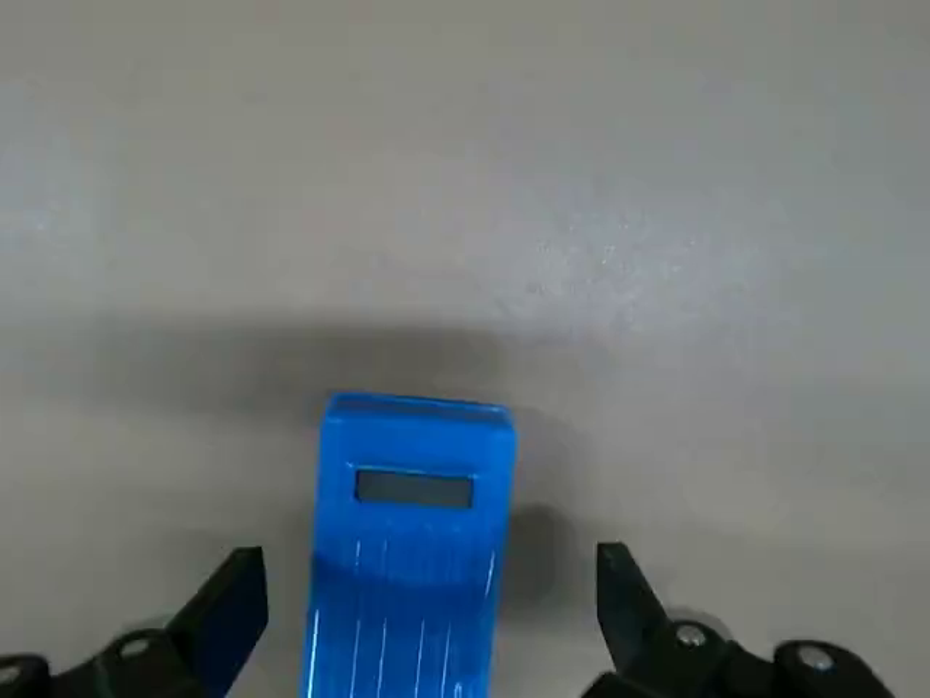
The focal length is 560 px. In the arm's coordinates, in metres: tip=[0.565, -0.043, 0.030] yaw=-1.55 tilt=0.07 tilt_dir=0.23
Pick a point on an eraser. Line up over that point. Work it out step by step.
Eraser: pixel (410, 547)
Where the gripper would land: (436, 548)
Gap right in the picture ≈ -0.006 m
Gap up in the picture ≈ 0.004 m
Picture right, in the arm's axes = (cos(yaw), sin(yaw)) = (cos(-1.55), sin(-1.55)) = (0.021, -1.000)
Picture up, in the arm's axes = (-sin(yaw), cos(yaw)) = (1.000, 0.021)
Move = gap right × picture right + gap up × picture up = -0.006 × (0.021, -1.000) + 0.004 × (1.000, 0.021) = (0.004, 0.006) m
Target = tip + move = (0.565, -0.043) + (0.004, 0.006) = (0.569, -0.037) m
Distance to move = √(0.004² + 0.006²) = 0.007 m
Lined up to begin with (within 0.02 m)? 0.007 < 0.02, so yes
